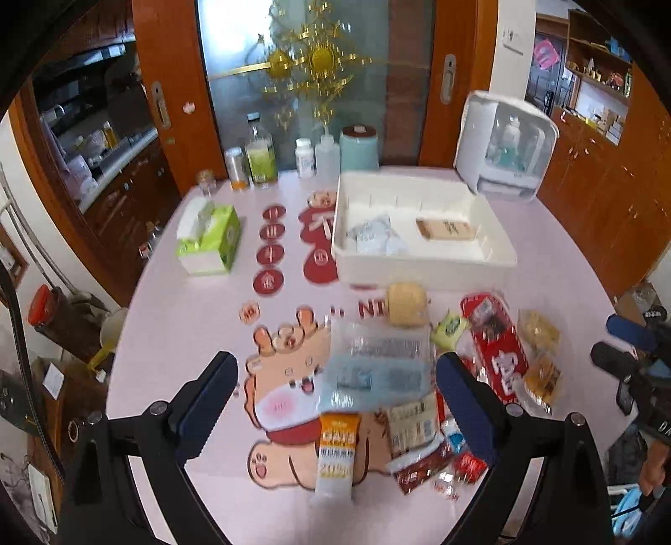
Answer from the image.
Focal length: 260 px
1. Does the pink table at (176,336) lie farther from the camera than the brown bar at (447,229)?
No.
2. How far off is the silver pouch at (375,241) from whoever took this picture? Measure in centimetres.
Roughly 44.0cm.
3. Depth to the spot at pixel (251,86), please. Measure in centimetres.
Roughly 51.0cm.
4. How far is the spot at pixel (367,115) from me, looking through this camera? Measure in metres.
Roughly 0.622m.
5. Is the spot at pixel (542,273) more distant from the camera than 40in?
No.
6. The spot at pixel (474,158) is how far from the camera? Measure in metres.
Roughly 0.556m.
